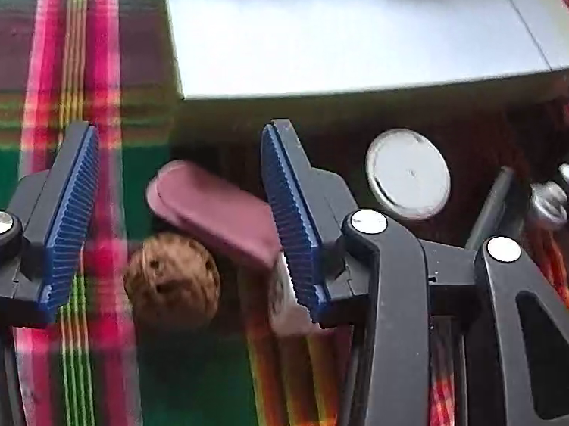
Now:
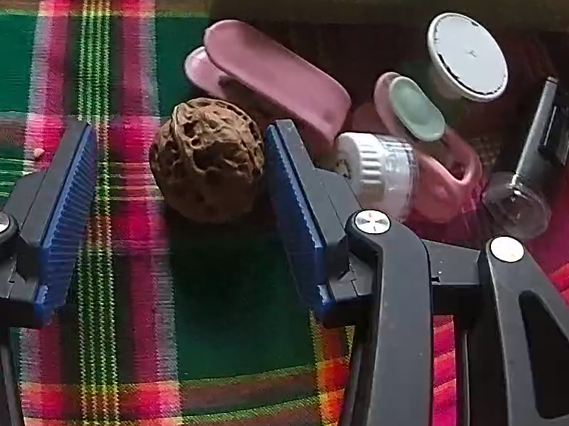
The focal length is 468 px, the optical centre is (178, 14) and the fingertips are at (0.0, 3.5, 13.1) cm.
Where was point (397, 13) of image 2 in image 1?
[350, 126]
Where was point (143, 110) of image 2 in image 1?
[112, 234]
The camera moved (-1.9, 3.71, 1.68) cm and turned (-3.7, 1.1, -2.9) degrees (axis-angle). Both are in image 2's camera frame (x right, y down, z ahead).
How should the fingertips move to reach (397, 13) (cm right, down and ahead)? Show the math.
Match in image 1: (350, 126)
Lens distortion: too large to triangulate
Estimated depth ≈ 16.1 cm
Right of the camera ≈ 8.1 cm
Down from the camera ≈ 0.0 cm
Offset = (right, down, depth) - fingertips = (8.1, 0.0, 16.1) - (0.0, 3.5, 13.1) = (8.1, -3.5, 3.0) cm
Between the fingers? no
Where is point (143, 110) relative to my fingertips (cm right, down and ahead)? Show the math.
Match in image 1: (112, 234)
Lens distortion: too large to triangulate
Estimated depth ≈ 13.7 cm
Right of the camera = (x - centre x) · depth / focal length = (143 - 178) · 13.7 / 468 = -1.0 cm
Down from the camera = (y - centre y) · depth / focal length = (110 - 14) · 13.7 / 468 = 2.8 cm
Offset = (right, down, depth) - fingertips = (-1.0, 2.8, 13.7) - (0.0, 3.5, 13.1) = (-1.0, -0.7, 0.6) cm
Between the fingers? maybe
